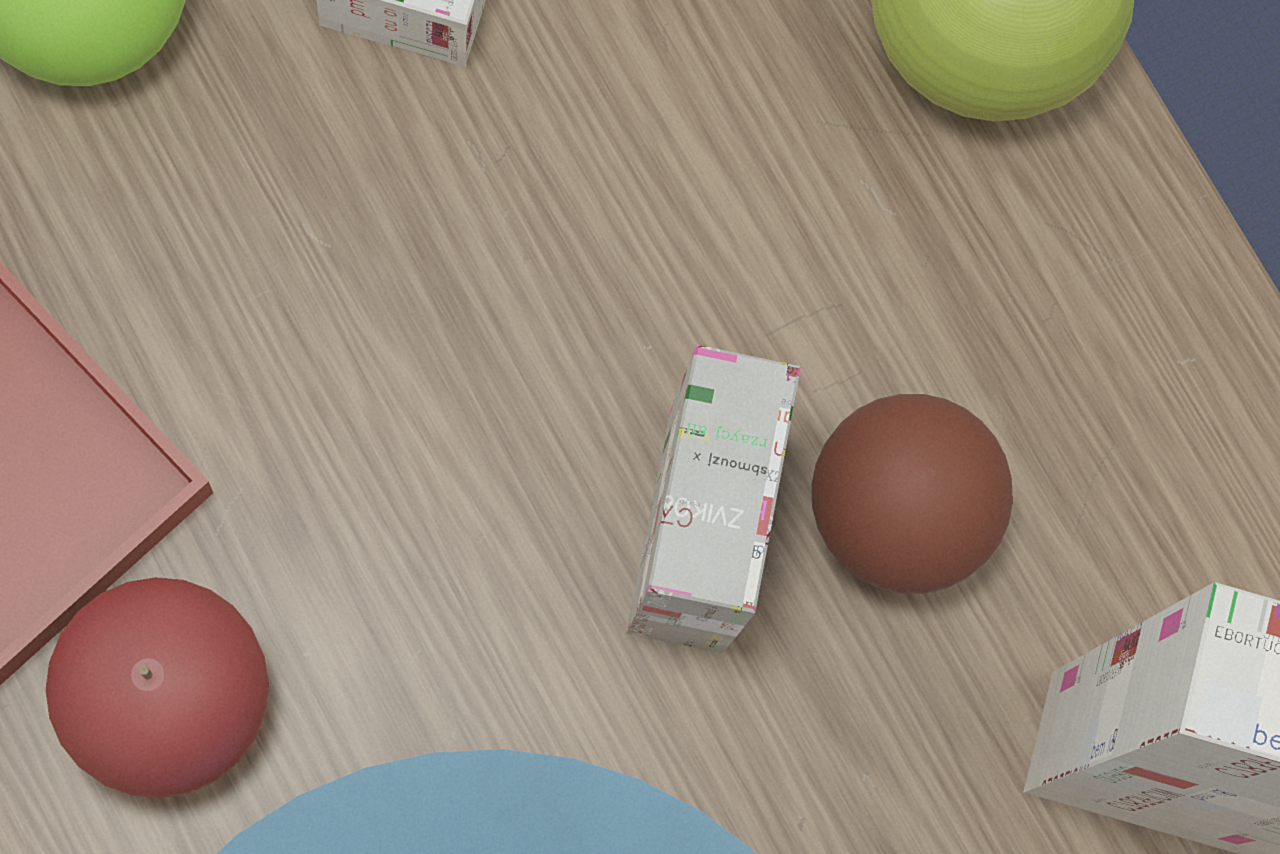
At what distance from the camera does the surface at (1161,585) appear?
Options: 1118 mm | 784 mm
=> 784 mm
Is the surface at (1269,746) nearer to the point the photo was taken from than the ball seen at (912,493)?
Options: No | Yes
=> Yes
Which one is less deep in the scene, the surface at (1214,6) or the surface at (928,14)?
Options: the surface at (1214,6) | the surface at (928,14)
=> the surface at (928,14)
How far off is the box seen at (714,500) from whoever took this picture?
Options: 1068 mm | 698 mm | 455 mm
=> 698 mm
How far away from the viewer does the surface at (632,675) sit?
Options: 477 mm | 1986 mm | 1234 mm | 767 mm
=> 767 mm
